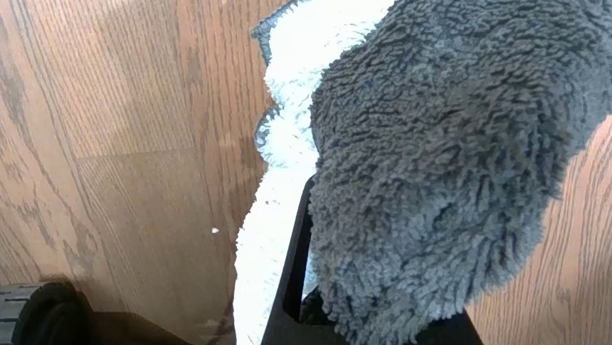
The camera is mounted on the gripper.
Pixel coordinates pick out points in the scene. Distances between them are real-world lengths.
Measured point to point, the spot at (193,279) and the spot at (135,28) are 26.2 cm apart.
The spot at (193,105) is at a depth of 43.4 cm.
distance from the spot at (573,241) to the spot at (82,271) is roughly 53.5 cm
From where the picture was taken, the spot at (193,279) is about 50.2 cm away.
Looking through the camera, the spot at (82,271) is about 50.4 cm away.
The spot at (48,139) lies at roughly 45.1 cm from the camera.
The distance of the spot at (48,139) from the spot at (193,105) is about 15.1 cm.
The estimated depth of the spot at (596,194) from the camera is 45.0 cm.
